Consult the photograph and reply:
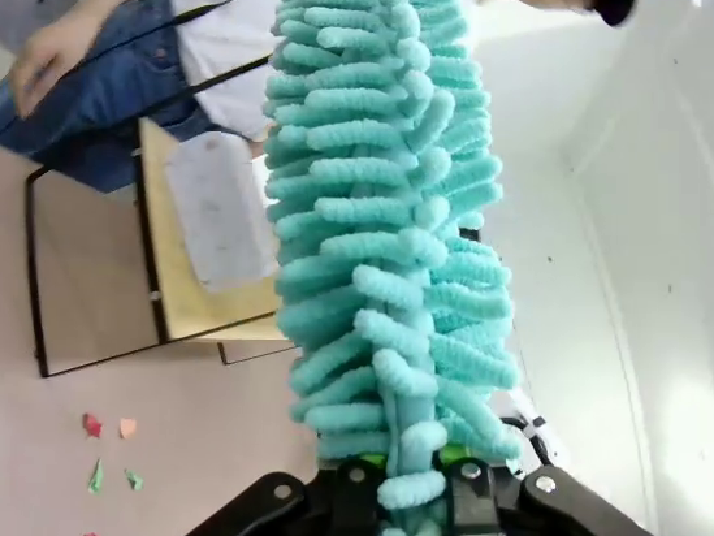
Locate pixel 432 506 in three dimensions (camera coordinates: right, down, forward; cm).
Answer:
(1.6, 5.2, 9.4)

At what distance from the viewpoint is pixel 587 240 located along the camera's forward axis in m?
3.36

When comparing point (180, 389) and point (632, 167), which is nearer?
point (180, 389)

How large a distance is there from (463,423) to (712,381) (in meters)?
2.78

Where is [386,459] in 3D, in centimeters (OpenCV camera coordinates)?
(0.7, 4.5, 10.3)

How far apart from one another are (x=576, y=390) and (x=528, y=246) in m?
1.17

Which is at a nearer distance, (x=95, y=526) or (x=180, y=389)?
(x=95, y=526)

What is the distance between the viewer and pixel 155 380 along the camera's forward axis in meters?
0.55

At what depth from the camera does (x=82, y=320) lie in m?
0.45

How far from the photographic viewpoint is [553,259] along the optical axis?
339.7 centimetres

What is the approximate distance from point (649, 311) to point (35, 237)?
3.20m

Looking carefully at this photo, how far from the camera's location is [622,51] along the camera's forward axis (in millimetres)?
2155

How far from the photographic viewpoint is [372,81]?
4.66 inches

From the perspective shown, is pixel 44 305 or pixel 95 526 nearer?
pixel 95 526

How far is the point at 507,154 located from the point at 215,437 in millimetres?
3192

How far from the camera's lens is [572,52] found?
7.191 ft

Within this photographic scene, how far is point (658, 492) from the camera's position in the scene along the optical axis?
277.1 centimetres
